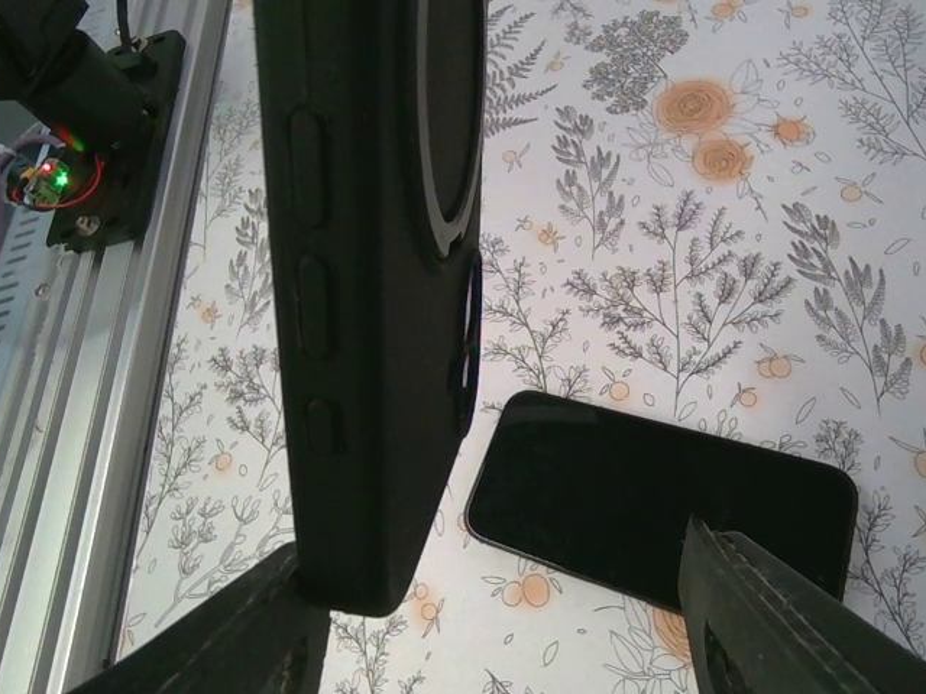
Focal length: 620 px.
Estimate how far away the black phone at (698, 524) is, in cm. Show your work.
Actual size ≈ 14.7 cm
Edge pixels: (480, 470), (848, 562)
Size in the image = √((848 − 480)² + (562 − 470)²) = 379 px
Distance = focal length × actual size / size in the image = 620 × 14.7 / 379 = 24.0 cm
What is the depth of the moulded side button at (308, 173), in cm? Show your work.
Actual size ≈ 1.2 cm
Edge pixels: (306, 110), (311, 227)
Size in the image = √((311 − 306)² + (227 − 110)²) = 117 px
Distance = focal length × actual size / size in the image = 620 × 1.2 / 117 = 6.4 cm
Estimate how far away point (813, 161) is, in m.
0.309
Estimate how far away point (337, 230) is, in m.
0.067
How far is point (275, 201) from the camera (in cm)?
6.8
